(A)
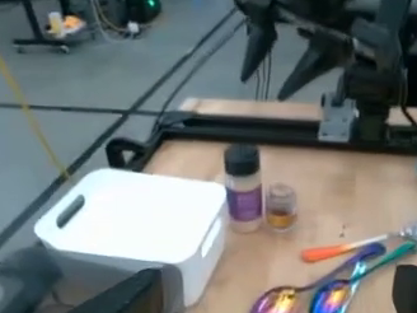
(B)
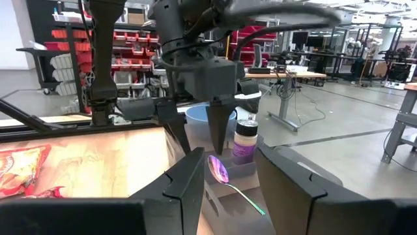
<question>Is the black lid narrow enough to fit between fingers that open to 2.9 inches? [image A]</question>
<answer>Yes</answer>
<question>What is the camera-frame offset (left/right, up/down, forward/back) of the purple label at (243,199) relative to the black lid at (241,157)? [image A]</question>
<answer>0.1 inches right, 1.9 inches down, 0.9 inches forward</answer>
